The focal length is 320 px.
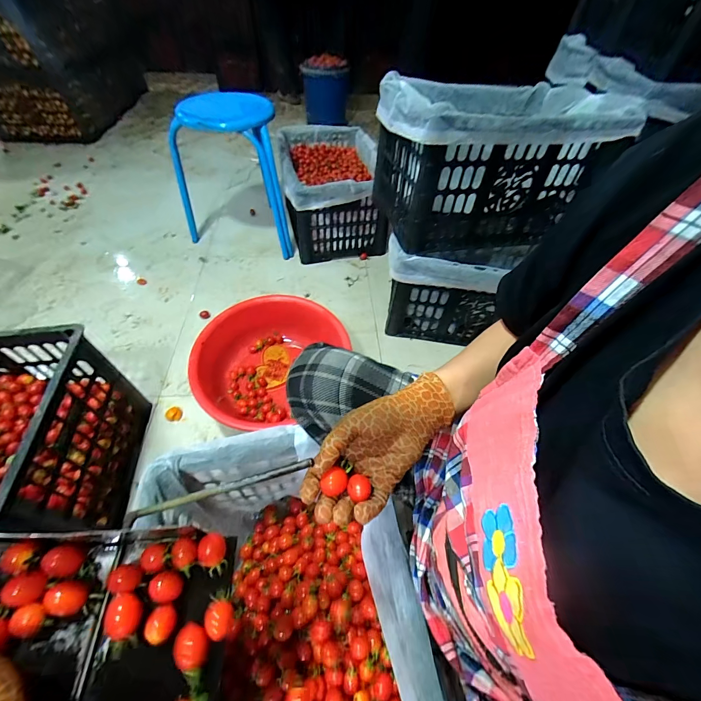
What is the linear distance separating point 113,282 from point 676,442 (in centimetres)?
136.5

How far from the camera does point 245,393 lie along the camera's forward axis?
814 millimetres

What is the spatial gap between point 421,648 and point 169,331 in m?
0.950

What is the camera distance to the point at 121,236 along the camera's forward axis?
4.084 ft

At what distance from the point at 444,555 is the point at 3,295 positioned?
1425 mm

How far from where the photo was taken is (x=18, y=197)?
132.9cm

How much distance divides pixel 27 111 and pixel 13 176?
45.8 cm

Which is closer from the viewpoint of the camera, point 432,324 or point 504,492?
point 504,492

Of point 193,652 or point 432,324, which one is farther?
point 432,324

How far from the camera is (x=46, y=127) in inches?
65.02

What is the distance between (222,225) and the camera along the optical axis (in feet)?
4.258

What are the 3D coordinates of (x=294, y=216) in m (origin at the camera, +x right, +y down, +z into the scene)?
(-0.187, -0.446, 1.078)

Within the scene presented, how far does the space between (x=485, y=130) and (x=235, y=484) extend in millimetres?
715

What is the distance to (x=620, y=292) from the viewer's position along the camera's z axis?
18.2 cm

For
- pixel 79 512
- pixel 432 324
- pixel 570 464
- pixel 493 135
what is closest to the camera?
pixel 570 464

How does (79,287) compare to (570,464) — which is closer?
(570,464)

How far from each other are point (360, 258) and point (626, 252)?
42.69 inches

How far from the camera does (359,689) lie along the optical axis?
430mm

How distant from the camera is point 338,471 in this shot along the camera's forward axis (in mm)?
295

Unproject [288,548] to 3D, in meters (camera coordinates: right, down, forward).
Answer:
(-0.111, 0.352, 0.573)

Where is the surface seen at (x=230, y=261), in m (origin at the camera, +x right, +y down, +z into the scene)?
(-0.437, -0.324, 1.171)

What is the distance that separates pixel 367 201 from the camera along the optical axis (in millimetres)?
1057

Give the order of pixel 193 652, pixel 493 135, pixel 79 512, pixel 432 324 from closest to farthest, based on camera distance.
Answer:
pixel 193 652, pixel 79 512, pixel 493 135, pixel 432 324
